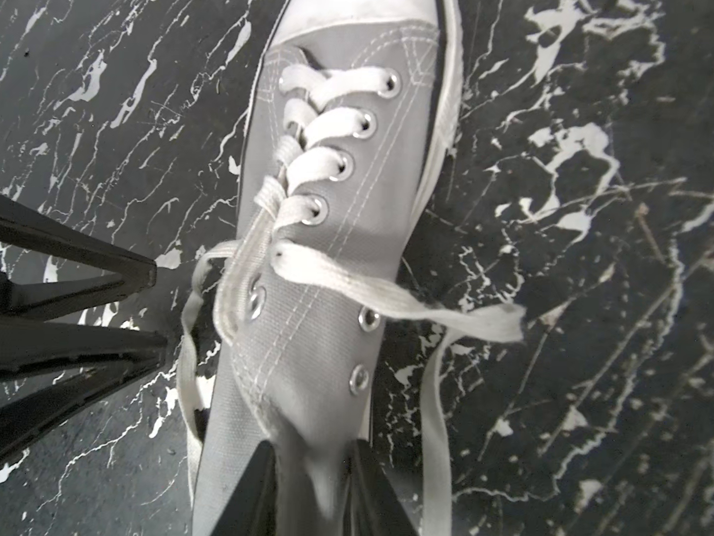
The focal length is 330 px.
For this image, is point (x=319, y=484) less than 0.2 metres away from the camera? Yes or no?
yes
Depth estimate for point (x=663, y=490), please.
Maybe 0.115 metres.
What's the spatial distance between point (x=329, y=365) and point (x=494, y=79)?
About 0.135 metres apart.
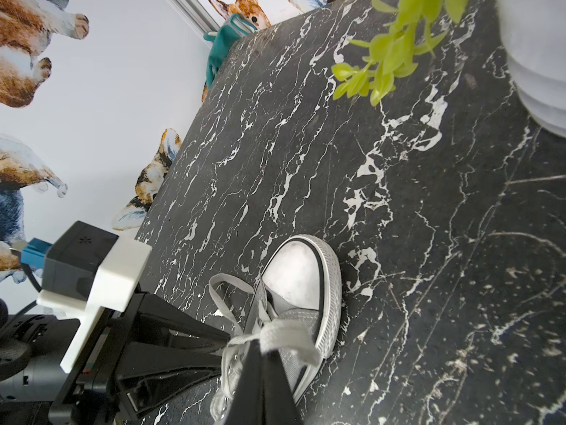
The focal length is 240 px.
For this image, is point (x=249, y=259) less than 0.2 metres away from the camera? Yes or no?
no
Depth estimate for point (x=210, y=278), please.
Maybe 0.335 metres.
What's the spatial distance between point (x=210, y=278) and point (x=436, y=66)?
About 0.349 metres apart.
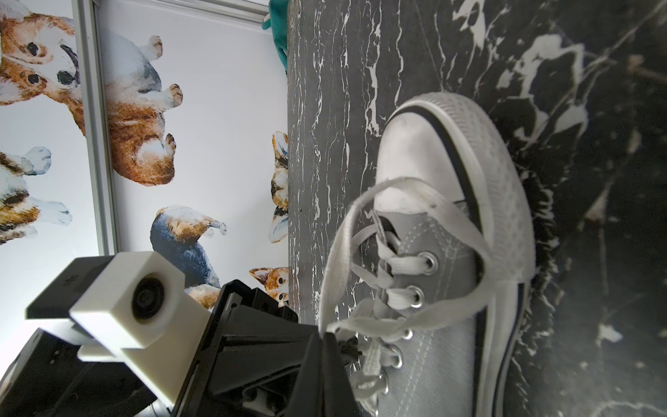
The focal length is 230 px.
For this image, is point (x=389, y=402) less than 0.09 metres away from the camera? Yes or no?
no
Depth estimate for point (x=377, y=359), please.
Maybe 0.120 metres.
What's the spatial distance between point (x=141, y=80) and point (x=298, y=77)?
About 0.382 metres apart.
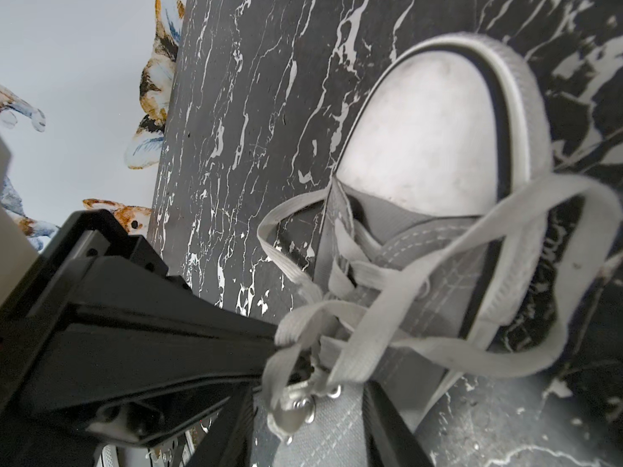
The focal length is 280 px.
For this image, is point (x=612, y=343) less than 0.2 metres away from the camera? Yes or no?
yes
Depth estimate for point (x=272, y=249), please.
Maybe 0.208 metres.
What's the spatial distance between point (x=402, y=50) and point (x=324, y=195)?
About 0.086 metres apart.
